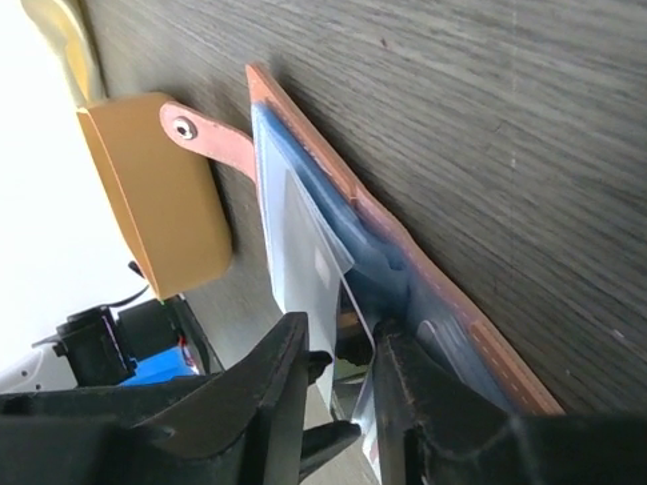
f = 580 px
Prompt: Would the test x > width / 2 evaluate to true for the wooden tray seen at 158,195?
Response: No.

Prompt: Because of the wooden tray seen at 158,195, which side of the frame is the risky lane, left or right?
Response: Left.

